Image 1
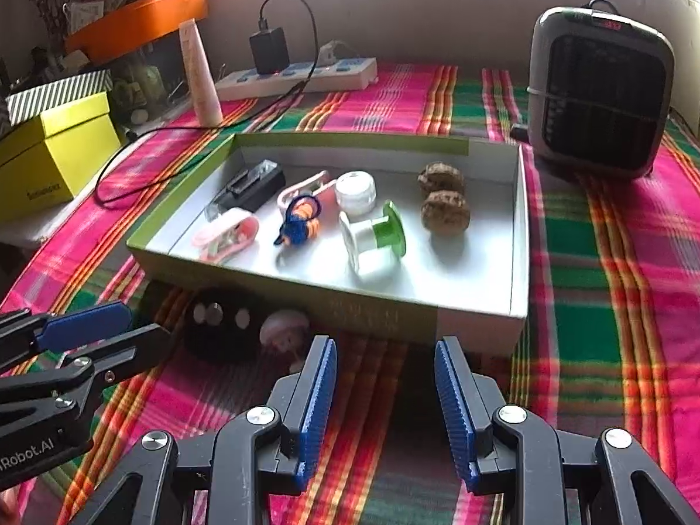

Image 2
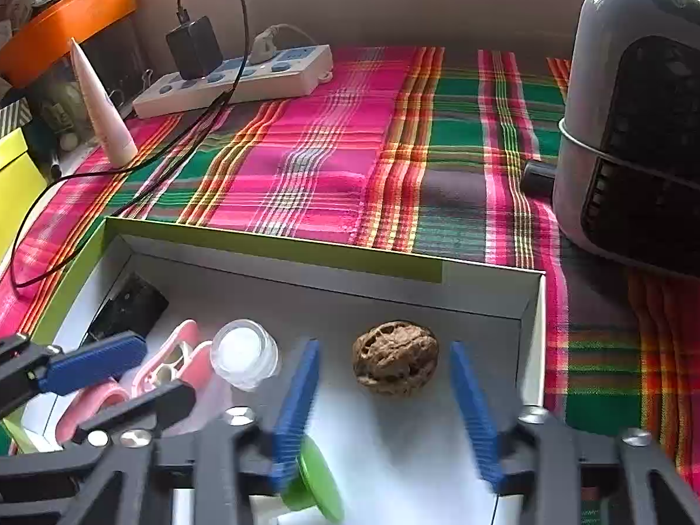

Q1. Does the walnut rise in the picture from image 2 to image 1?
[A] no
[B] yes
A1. [B] yes

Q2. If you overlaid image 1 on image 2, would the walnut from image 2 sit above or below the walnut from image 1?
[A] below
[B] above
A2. [A] below

